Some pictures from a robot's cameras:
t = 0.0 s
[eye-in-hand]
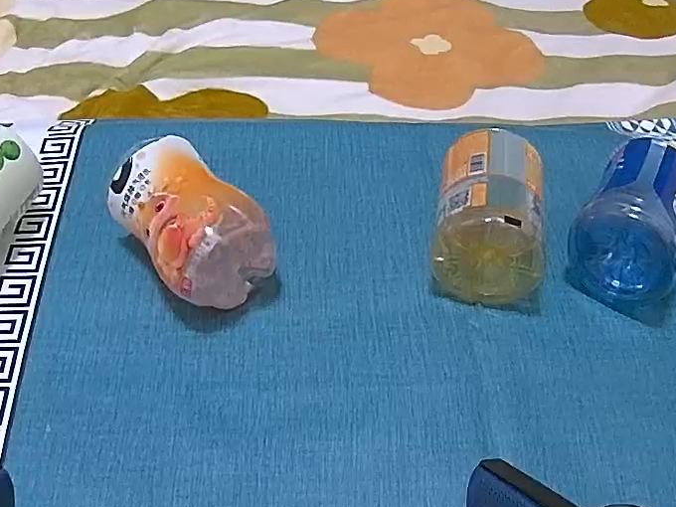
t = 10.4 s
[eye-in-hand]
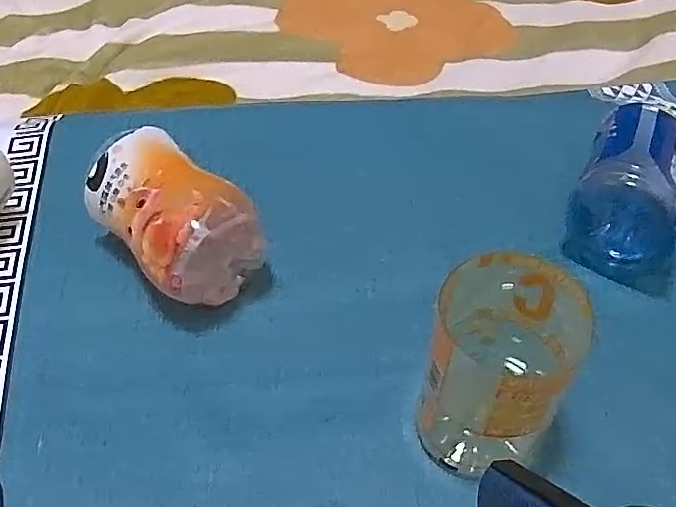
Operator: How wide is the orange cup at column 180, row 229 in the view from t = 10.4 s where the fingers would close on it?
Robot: 5.4 centimeters.
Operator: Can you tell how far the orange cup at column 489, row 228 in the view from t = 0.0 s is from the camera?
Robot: 34.1 centimeters.
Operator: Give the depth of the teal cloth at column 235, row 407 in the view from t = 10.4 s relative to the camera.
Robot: 32.8 centimeters.
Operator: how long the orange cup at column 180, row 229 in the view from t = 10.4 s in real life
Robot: 9.8 centimeters.
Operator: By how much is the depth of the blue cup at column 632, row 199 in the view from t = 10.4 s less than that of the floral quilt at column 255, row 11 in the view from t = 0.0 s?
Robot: 60.8 centimeters.
